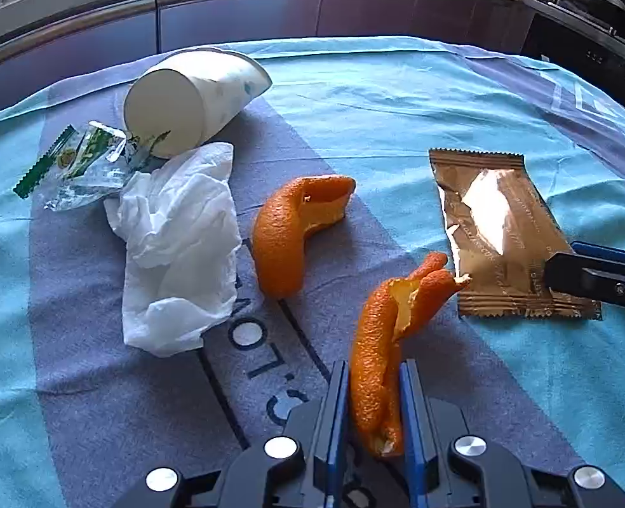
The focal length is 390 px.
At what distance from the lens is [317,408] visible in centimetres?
9.3

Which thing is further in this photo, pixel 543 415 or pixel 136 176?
pixel 136 176

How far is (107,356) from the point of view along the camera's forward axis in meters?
0.13

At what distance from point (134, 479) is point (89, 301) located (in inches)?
2.96

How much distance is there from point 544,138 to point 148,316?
13.06 inches

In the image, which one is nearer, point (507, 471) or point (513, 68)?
point (507, 471)

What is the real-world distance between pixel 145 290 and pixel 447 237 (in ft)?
0.46

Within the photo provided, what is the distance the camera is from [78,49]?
0.43 meters

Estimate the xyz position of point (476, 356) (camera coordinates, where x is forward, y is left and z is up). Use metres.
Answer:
(0.141, -0.064, -0.041)

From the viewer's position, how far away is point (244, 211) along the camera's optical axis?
0.19 metres

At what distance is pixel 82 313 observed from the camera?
0.14 meters

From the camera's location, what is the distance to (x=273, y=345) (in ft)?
0.46

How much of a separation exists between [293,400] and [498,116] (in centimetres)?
29.3

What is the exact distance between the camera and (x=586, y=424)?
11.8 centimetres

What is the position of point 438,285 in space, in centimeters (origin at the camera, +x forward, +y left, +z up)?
(13.4, -4.5, -1.1)

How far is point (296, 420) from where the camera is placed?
0.09 meters

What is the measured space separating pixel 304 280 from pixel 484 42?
1442mm

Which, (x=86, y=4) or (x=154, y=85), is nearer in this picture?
(x=154, y=85)

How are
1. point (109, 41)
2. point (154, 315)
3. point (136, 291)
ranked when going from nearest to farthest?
point (154, 315)
point (136, 291)
point (109, 41)

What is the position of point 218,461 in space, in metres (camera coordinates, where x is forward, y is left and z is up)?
(0.107, 0.031, -0.063)

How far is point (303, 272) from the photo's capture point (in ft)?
0.49

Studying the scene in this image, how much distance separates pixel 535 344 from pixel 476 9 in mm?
1305

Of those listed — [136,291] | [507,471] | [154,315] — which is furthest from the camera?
[136,291]
